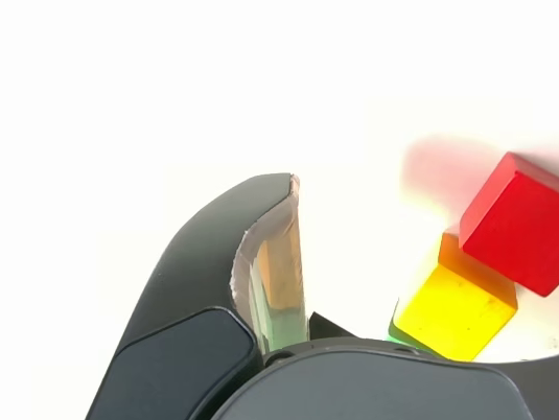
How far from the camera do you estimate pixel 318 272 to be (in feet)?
0.826

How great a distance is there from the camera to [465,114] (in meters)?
0.190

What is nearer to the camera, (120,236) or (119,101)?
(119,101)

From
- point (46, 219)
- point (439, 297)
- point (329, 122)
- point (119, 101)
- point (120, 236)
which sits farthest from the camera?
point (46, 219)

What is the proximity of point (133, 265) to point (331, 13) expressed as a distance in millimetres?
232

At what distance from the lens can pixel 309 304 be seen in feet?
0.855

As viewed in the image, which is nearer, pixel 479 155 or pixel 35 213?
pixel 479 155

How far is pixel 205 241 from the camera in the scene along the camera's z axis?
0.289ft

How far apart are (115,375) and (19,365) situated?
48.0cm

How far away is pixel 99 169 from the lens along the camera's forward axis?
0.994ft

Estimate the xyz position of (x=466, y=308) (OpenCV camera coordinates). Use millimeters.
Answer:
(83, 44, 177)

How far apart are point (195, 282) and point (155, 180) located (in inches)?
8.64

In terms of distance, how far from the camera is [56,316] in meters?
0.387

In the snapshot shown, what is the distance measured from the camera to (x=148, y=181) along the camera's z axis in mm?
287

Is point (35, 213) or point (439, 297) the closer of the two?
point (439, 297)

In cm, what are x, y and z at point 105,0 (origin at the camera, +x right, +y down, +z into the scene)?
(-10.8, -12.9, 25.6)

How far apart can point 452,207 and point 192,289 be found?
0.550 ft

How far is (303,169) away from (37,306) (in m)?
0.316

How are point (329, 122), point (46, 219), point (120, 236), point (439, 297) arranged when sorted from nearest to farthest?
1. point (439, 297)
2. point (329, 122)
3. point (120, 236)
4. point (46, 219)

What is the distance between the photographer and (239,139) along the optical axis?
246 mm

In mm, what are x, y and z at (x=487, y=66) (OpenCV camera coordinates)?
(94, -65, 181)

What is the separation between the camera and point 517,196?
0.510 feet
